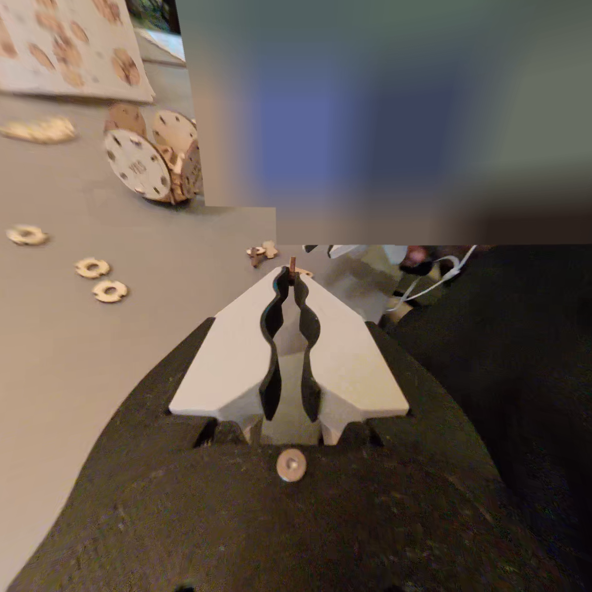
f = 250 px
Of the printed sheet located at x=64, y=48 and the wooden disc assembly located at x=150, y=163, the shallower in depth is the wooden disc assembly.
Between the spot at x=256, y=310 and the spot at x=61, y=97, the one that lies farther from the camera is the spot at x=61, y=97.
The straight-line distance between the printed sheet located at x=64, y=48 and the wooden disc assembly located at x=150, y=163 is twenty-two centimetres.
